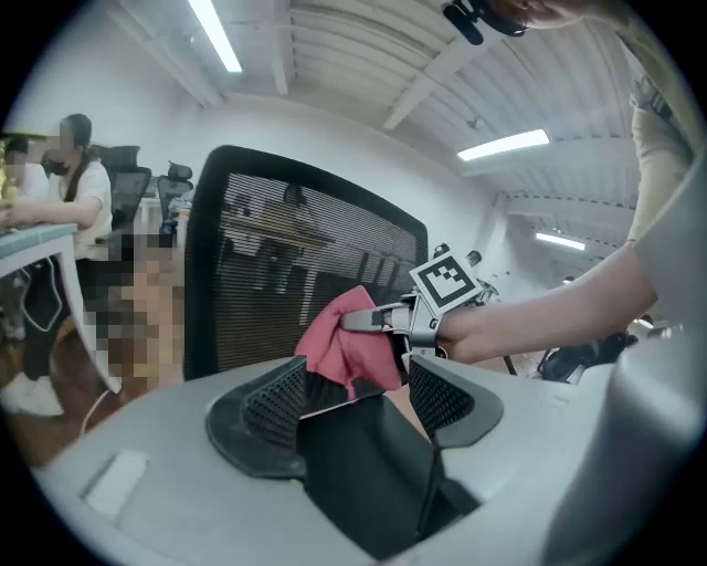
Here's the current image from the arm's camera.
1. what's the gap in depth from the spot at pixel <465, 281> to the spot at pixel <425, 159>
(Unit: cm) Reply in plain English.
The camera's distance to the spot at pixel <425, 159> is greater than its distance to the spot at pixel <465, 281> by 218.8 centimeters.
2. Need depth of the spot at pixel <398, 265> from the camera. (Unit: cm) Reply in plain English.
The z-distance from the camera to the spot at pixel <398, 265> is 36.9 centimeters.
3. Which is farther out, the spot at pixel <414, 349> or the spot at pixel <293, 238>? Reply in plain English.
Out of the spot at pixel <414, 349> and the spot at pixel <293, 238>, the one further from the camera is the spot at pixel <293, 238>.
4. At what distance from the camera does the spot at pixel <447, 276> appear? (Unit: cm) Reply in plain English.
The depth of the spot at pixel <447, 276> is 18.1 centimeters.
5. distance from camera to the spot at pixel <298, 228>? (Unit: cm) Reply in plain English.
From the viewpoint of this photo, the spot at pixel <298, 228> is 25.6 centimeters away.
6. how far the spot at pixel <293, 238> from the spot at pixel <298, 228>
(Unit: cm) Reply in plain English.
The distance separating the spot at pixel <293, 238> and the spot at pixel <298, 228> is roughly 1.9 centimeters.
